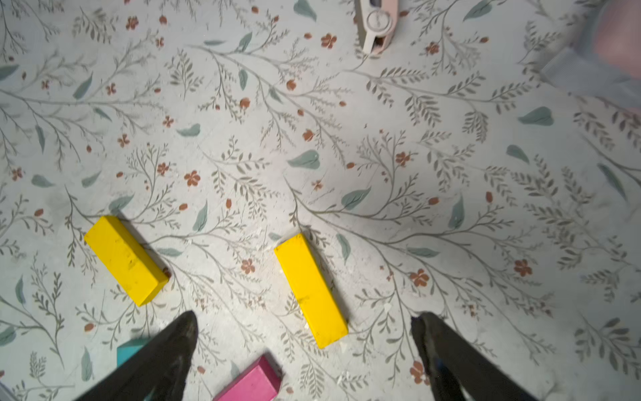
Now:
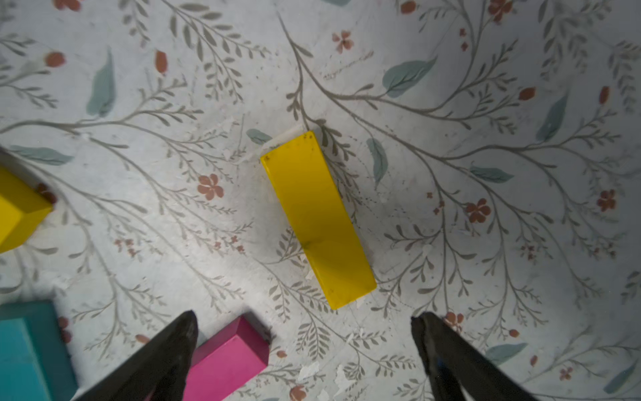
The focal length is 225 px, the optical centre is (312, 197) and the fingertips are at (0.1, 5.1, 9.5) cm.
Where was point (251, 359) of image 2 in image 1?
[267, 387]
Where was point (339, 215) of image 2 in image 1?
[318, 281]
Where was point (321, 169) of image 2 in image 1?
[306, 254]
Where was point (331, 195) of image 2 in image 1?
[312, 269]
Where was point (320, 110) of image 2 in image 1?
[307, 220]
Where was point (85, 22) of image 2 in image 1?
[198, 190]
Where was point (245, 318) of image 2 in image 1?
[265, 357]
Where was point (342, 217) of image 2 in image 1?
[320, 283]
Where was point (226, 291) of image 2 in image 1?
[254, 335]
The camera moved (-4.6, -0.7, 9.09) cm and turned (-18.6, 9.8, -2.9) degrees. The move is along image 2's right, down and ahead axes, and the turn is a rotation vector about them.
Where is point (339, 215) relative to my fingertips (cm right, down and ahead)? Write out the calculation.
Same point in image 1: (318, 281)
Lens distortion: small
Corrected for the turn = (318, 281) rotated by (18.6, -9.8, 2.9) degrees = (278, 204)
Disparity in x = 278 − 339 = -61 px
Pixels from centre = 278 − 312 = -34 px
Depth = (focal length × move right − pixels from centre × move ahead) / disparity = (225 × (-4.6) − (-34) × 9.09) / (-61) = (-1035 − (-309.06)) / (-61) = -725.94 / (-61) = 11.9 cm
Right of the camera = (x − centre x) × depth / focal length = (339 − 312) × 11.9 / 225 = 1.4 cm
Down from the camera = (y − centre y) × depth / focal length = (215 − 197) × 11.9 / 225 = 1.0 cm
From the fingertips = (right, down, depth) − fingertips = (1.4, 1.0, 11.9) − (0.1, 5.1, 9.5) = (1.3, -4.1, 2.4) cm
Between the fingers? no
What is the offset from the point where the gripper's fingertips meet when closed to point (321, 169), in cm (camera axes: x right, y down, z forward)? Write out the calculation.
Same point in image 1: (306, 254)
Lens distortion: small
Corrected for the turn = (306, 254) rotated by (18.6, -9.8, 2.9) degrees = (266, 179)
Disparity in x = 266 − 321 = -55 px
Pixels from centre = 266 − 312 = -46 px
Depth = (focal length × move right − pixels from centre × move ahead) / disparity = (225 × (-4.6) − (-46) × 9.09) / (-55) = (-1035 − (-418.14)) / (-55) = -616.86 / (-55) = 11.2 cm
Right of the camera = (x − centre x) × depth / focal length = (321 − 312) × 11.2 / 225 = 0.4 cm
Down from the camera = (y − centre y) × depth / focal length = (169 − 197) × 11.2 / 225 = -1.4 cm
From the fingertips = (right, down, depth) − fingertips = (0.4, -1.4, 11.2) − (0.1, 5.1, 9.5) = (0.3, -6.5, 1.7) cm
Between the fingers? no
